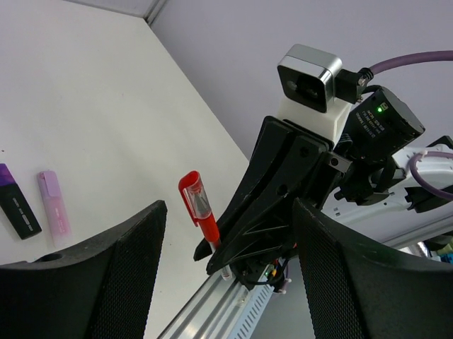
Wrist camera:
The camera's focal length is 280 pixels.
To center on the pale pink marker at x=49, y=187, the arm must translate left.
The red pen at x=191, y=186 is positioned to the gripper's left.
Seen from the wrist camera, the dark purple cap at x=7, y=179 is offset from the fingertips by 288 mm to the left.
